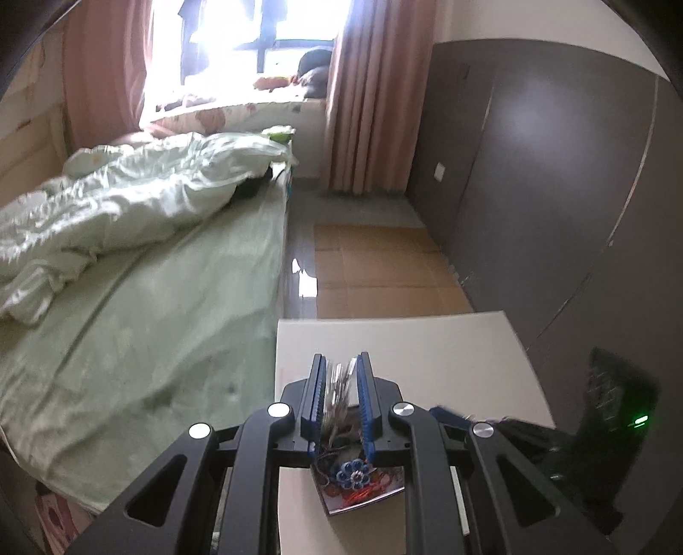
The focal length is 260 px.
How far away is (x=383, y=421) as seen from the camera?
0.074 m

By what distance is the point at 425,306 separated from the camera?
42.98 inches

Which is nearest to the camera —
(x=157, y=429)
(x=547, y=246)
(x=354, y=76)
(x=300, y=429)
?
(x=300, y=429)

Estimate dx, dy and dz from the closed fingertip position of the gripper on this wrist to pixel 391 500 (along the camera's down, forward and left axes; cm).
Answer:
(21.9, 11.2, -6.2)

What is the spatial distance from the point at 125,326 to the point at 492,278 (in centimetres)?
119.8

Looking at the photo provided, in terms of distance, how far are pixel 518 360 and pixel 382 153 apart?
153.5cm

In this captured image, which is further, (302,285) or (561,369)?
(302,285)

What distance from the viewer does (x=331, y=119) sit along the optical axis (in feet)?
4.310

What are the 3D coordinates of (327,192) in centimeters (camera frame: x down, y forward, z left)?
(-70.2, 175.6, 9.7)

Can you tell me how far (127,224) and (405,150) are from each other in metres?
1.618

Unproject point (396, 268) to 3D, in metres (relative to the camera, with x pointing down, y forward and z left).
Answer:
(-0.117, 1.251, -0.266)

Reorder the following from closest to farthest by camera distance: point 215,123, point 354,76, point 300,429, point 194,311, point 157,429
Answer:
point 300,429 → point 157,429 → point 194,311 → point 354,76 → point 215,123

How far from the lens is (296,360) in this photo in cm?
37.5

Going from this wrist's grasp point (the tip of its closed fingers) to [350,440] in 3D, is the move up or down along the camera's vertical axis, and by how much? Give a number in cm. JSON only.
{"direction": "down", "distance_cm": 13.9}

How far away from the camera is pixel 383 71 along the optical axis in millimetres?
1091

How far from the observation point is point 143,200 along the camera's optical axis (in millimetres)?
503

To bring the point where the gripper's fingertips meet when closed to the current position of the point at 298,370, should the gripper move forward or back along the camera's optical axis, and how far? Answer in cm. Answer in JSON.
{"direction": "forward", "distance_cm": 23.3}

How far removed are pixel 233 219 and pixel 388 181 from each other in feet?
4.420

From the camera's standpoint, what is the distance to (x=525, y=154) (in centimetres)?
67.5

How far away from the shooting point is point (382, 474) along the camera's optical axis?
0.259 metres

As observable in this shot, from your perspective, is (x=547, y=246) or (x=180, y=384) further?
(x=547, y=246)

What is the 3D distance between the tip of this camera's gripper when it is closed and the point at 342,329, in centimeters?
29.4

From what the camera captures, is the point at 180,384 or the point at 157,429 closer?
the point at 157,429

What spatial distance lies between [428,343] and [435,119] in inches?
56.80

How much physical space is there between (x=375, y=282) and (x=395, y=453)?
112.3cm

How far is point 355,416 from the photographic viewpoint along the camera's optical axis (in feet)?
0.933

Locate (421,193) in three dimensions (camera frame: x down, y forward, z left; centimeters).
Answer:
(-63.9, 155.9, -52.0)
